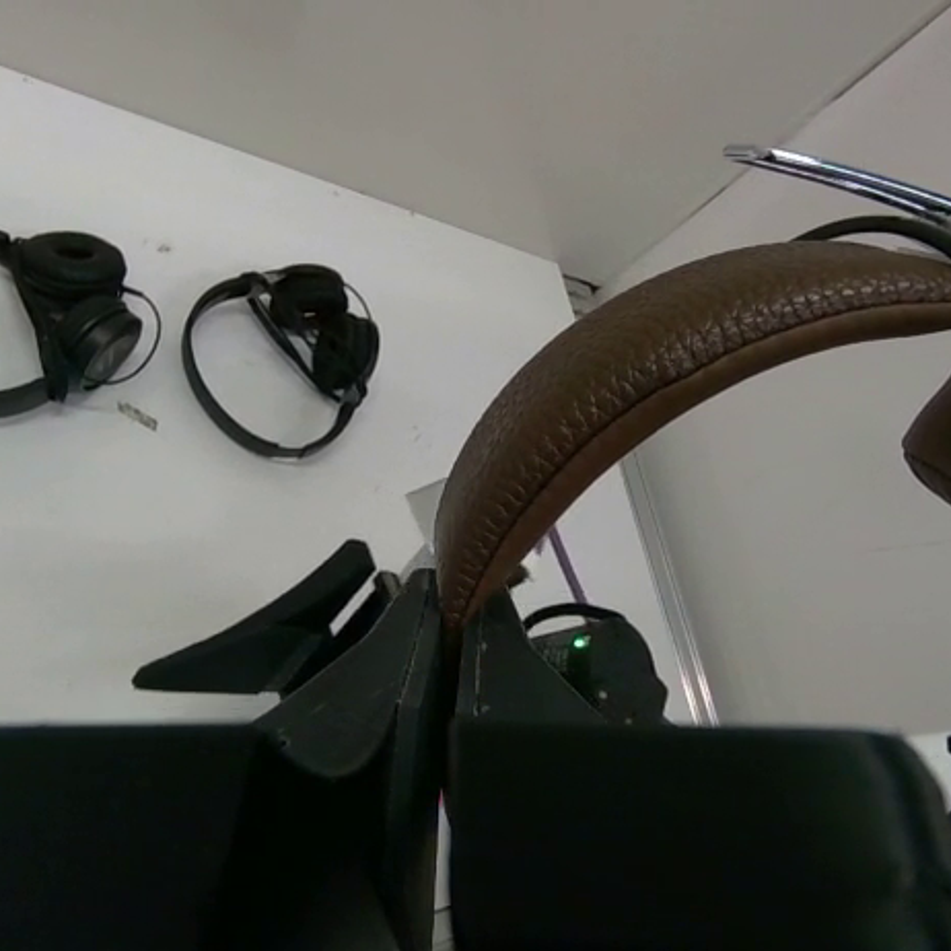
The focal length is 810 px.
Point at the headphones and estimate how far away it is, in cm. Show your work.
Position in the image: (297, 303)
Opposite edges: (214, 286), (349, 421)
Size in the image = sqrt((349 - 214)^2 + (421 - 286)^2) = 191 px
Physical size ≈ 15.4 cm
Distance = focal length * physical size / size in the image = 810 * 15.4 / 191 = 65.3 cm
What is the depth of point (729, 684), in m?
0.929
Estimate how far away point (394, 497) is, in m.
0.724
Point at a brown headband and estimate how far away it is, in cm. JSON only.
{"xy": [719, 320], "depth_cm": 10.2}
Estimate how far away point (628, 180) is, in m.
0.933
